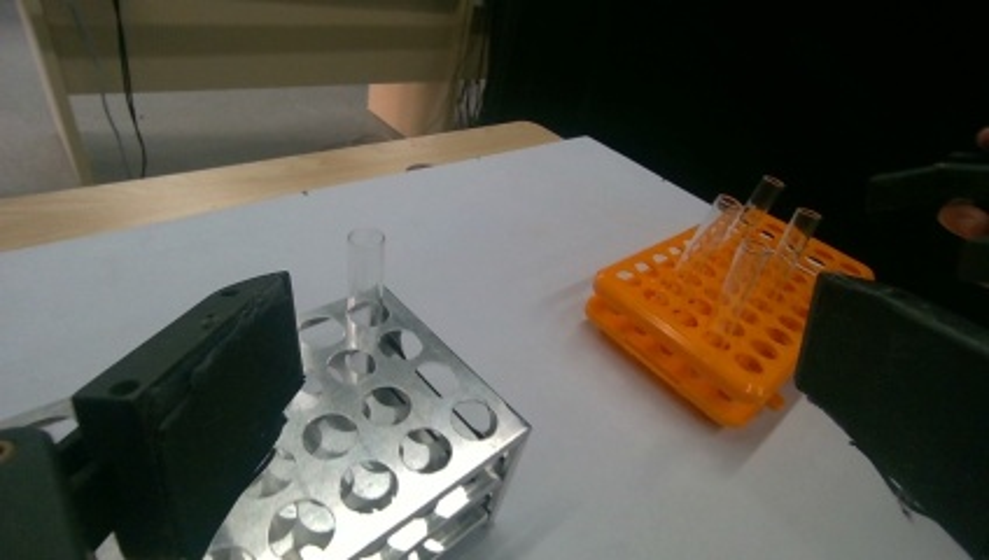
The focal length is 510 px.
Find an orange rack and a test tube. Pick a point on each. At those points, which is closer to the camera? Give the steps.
Orange rack: at (649, 309), depth ≈ 31.6 cm
Test tube: at (365, 239), depth ≈ 20.6 cm
Comparison: 20.6 < 31.6
Answer: test tube
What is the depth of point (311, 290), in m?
0.338
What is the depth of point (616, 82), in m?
1.335
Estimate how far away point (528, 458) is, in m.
0.271
